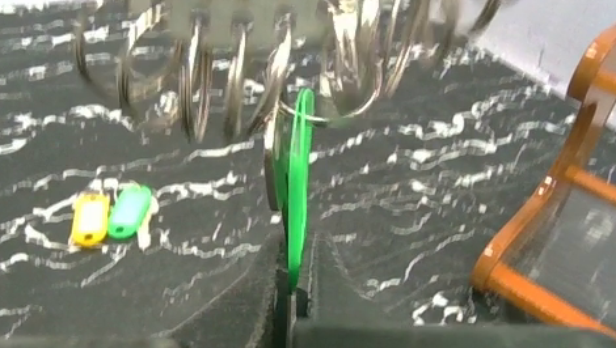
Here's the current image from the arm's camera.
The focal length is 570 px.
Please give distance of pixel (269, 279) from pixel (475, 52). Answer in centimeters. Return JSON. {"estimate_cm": 68.3}
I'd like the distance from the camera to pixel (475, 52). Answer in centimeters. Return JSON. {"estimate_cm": 72.7}
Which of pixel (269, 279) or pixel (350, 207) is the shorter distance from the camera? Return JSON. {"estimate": "pixel (269, 279)"}
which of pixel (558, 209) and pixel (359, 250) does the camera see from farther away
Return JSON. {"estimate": "pixel (558, 209)"}
